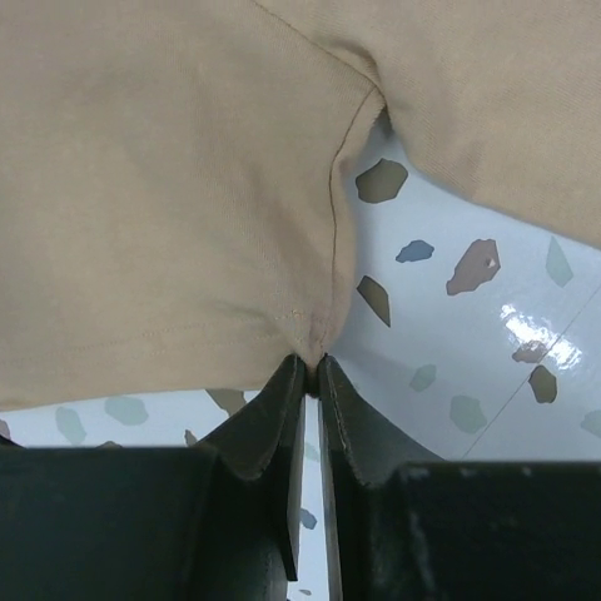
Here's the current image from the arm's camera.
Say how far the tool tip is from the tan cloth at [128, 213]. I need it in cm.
8.3 centimeters

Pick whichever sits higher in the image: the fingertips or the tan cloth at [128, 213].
the tan cloth at [128, 213]

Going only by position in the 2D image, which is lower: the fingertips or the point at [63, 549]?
the point at [63, 549]

